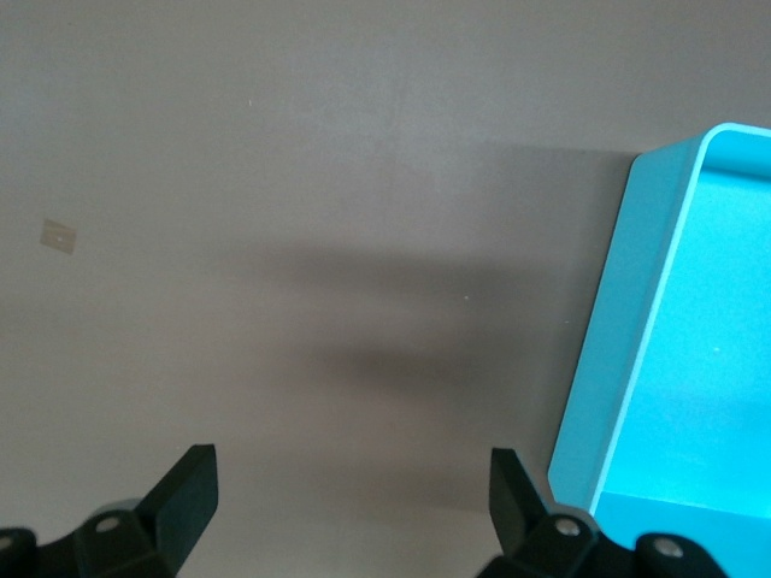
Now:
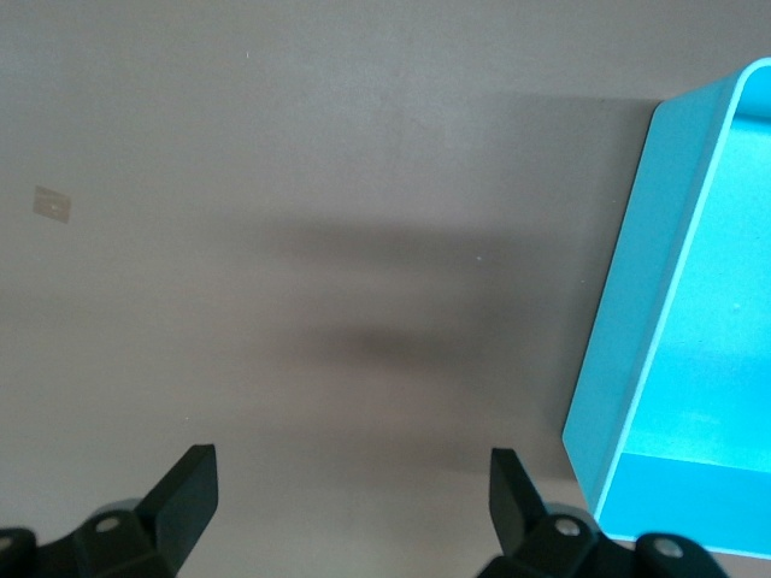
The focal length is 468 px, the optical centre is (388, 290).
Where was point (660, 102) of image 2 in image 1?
[638, 155]
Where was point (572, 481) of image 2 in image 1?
hidden
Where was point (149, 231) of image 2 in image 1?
[150, 264]
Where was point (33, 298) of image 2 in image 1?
[34, 325]
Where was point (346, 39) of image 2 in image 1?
[343, 90]
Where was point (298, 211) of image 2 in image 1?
[293, 248]
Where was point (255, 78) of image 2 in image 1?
[257, 124]
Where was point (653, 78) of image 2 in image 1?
[631, 133]
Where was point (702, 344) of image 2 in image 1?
[684, 386]
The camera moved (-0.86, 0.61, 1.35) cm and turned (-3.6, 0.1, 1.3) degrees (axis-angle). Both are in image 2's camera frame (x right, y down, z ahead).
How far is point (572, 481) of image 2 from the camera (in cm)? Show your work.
Match in image 1: hidden, so can't triangulate
Depth by eye ≈ 44.1 cm
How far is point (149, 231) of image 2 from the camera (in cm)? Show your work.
Match in image 1: (150, 264)
Lens distortion: small
Corrected for the turn = (150, 264) rotated by (3.6, -0.1, -1.3) degrees = (147, 240)
Disparity in y = 240 - 231 = 9 px, too small to triangulate
Depth by eye ≈ 38.4 cm
